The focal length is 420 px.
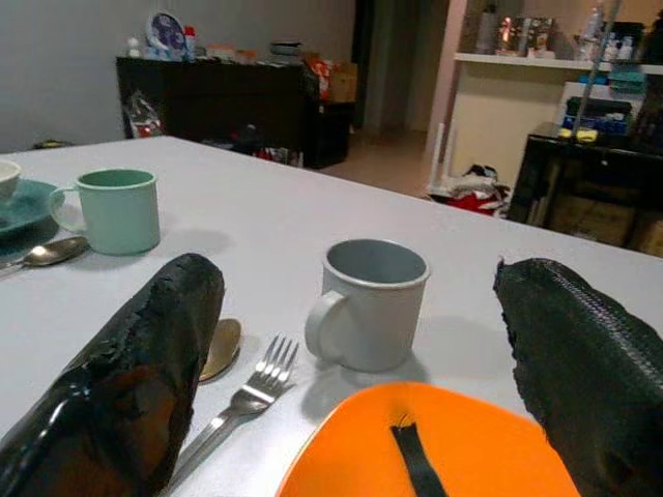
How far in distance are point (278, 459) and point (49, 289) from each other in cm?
28.9

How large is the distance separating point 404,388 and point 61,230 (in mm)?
440

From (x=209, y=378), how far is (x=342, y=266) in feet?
0.43

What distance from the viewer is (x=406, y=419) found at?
260mm

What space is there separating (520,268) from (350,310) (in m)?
0.20

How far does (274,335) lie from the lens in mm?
352

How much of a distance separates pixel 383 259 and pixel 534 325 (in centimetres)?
26.3

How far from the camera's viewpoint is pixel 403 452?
0.804 ft

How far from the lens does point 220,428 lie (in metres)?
0.27

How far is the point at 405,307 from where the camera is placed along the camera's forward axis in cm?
30.2

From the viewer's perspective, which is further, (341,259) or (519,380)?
(341,259)

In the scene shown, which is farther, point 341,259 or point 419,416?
point 341,259

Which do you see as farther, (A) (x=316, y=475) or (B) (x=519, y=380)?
(A) (x=316, y=475)

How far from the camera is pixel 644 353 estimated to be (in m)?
0.06

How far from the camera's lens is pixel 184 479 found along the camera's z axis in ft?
0.78

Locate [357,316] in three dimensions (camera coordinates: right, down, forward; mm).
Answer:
(19, 49, 290)

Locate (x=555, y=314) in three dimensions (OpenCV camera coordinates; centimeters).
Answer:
(4.1, 1.3, 7.7)

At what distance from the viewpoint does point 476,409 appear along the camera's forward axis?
255 mm

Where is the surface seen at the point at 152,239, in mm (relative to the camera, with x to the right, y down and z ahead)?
(-201, -7, 474)

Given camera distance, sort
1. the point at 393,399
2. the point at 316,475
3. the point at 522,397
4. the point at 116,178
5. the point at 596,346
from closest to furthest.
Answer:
the point at 596,346 < the point at 522,397 < the point at 316,475 < the point at 393,399 < the point at 116,178

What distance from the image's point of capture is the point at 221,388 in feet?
0.97

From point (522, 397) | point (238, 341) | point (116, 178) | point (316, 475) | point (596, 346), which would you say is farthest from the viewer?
point (116, 178)
